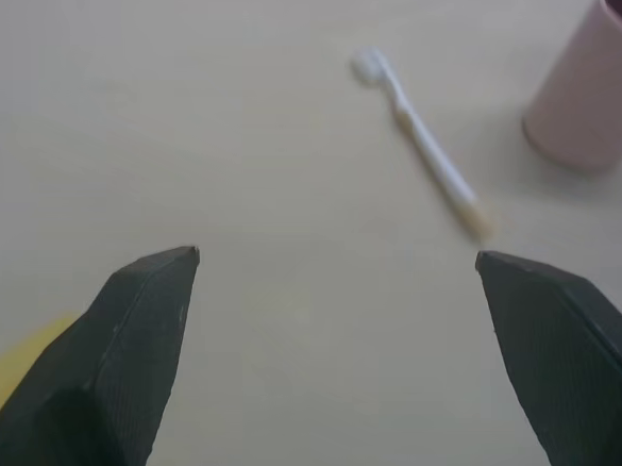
What distance separates the point at [349, 88] from the camera? I need it in centimetres.
Answer:
31.6 centimetres.
Estimate the camera's range to the point at [590, 367]. I need it in centimetres.
Answer:
6.4 centimetres.
From this vantage point, how far off is the point at [137, 428]? I need it in centimetres.
Answer:
6.6 centimetres.
How far does the camera sit from the point at [132, 269]? I need it in centimetres.
Answer:
7.7 centimetres.
depth of the point at [152, 415]
I need it in centimetres.
Answer:
7.1 centimetres.
Looking at this photo, what's the depth of the point at [594, 389]? I need it in centimetres.
Answer:
6.3 centimetres.
From where this photo was taken, how far away is the point at [510, 328]? I need it in centimetres.
Answer:
8.5 centimetres.
